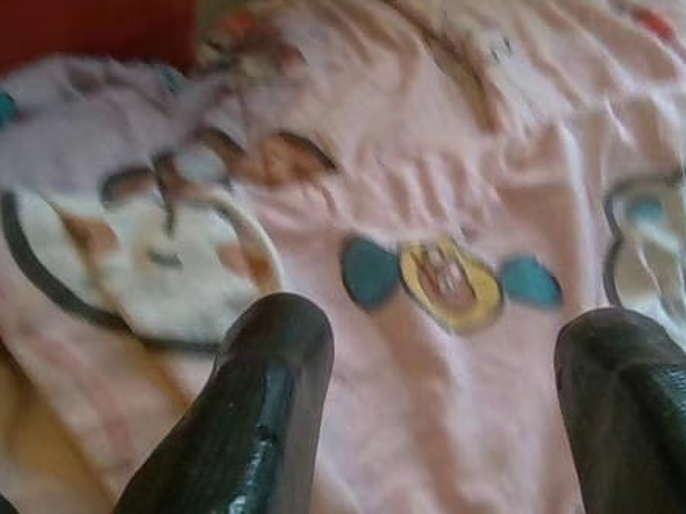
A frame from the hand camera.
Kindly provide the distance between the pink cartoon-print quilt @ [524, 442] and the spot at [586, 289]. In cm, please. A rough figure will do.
12 centimeters.

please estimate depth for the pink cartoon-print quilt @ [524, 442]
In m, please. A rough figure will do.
0.35 meters.

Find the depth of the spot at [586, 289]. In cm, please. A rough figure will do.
42 centimeters.

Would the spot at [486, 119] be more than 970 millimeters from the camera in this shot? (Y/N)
N.

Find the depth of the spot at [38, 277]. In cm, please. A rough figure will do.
32 centimeters.

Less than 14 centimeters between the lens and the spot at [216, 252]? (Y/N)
N.

